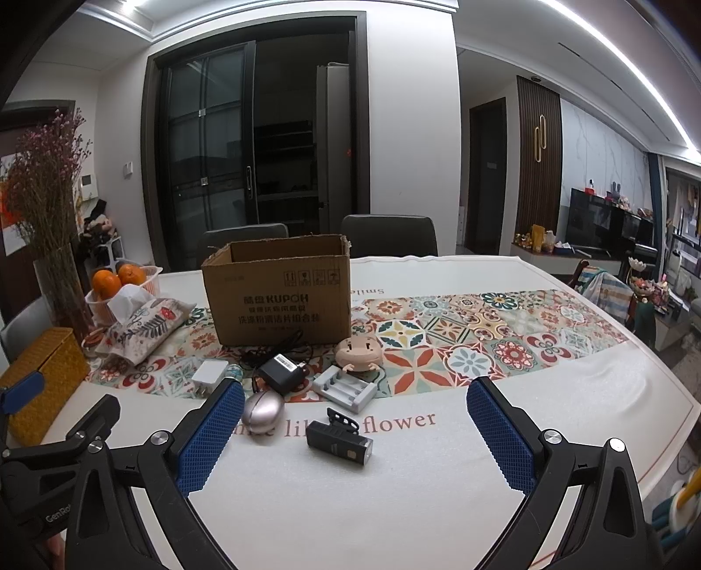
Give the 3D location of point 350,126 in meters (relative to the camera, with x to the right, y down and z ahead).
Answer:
(-0.026, -1.154, 1.509)

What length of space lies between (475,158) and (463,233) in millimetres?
1137

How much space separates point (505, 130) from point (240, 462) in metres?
3.426

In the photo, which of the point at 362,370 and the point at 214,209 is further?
the point at 214,209

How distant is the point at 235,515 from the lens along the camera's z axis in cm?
18.2

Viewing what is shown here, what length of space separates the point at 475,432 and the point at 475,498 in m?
0.089

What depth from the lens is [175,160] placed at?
137.1 cm

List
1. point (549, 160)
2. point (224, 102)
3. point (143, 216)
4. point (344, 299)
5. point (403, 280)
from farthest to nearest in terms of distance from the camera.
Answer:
point (549, 160)
point (143, 216)
point (224, 102)
point (403, 280)
point (344, 299)

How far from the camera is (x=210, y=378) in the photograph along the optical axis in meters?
0.330

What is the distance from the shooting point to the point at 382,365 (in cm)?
39.5

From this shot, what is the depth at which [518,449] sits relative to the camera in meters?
0.063

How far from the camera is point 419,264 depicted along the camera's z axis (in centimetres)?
79.8

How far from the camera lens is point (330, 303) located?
15.77 inches

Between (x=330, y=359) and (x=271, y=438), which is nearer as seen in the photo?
(x=271, y=438)

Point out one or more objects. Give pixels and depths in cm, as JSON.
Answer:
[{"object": "white battery holder", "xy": [345, 387], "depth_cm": 34.3}, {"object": "white charger", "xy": [209, 373], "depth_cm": 33.7}, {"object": "open cardboard box", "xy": [280, 296], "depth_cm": 38.8}, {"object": "beige round toy", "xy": [358, 353], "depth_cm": 36.5}, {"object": "black adapter", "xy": [282, 371], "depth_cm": 34.1}]

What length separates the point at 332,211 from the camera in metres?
1.789

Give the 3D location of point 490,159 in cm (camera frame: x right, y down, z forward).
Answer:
(170.9, -179.9, 275.4)

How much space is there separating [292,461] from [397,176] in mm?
1585
